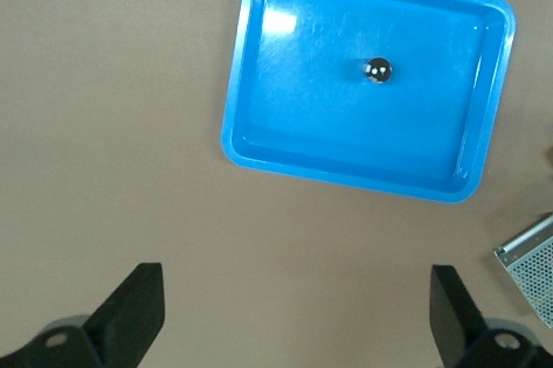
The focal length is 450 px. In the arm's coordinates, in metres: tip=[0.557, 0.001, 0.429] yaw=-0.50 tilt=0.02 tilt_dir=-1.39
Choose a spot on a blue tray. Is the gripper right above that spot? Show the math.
Blue tray: at (306, 117)
Spot straight below the gripper: (313, 132)
Offset right in the image: about -0.008 m
Offset up in the image: about 0.021 m
Image right, in the arm's axes = (cos(yaw), sin(yaw)) = (cos(-0.50), sin(-0.50)) = (0.878, -0.479)
Image up, in the arm's axes = (-sin(yaw), cos(yaw)) = (0.479, 0.878)
Move = offset right * image right + offset up * image up = -0.008 * (0.878, -0.479) + 0.021 * (0.479, 0.878) = (0.003, 0.022) m
Goal = tip + move = (0.557, 0.001) + (0.003, 0.022) = (0.560, 0.023) m
Distance to move = sqrt(0.003^2 + 0.022^2) = 0.022 m
Lined up (within 0.02 m)? 0.022 >= 0.02, so no
